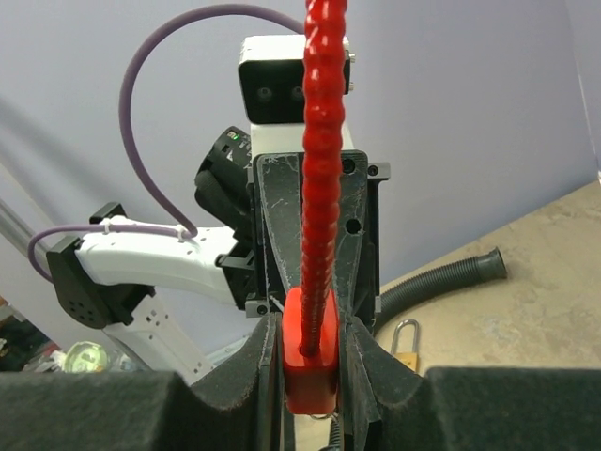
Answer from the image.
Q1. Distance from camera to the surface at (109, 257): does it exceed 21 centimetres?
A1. yes

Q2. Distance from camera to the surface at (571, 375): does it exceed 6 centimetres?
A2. no

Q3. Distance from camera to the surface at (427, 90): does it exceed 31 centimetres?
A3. yes

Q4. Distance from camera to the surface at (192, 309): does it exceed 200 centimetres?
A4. no

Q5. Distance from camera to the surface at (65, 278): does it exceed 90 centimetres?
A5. no

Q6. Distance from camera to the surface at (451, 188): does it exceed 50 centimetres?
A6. yes

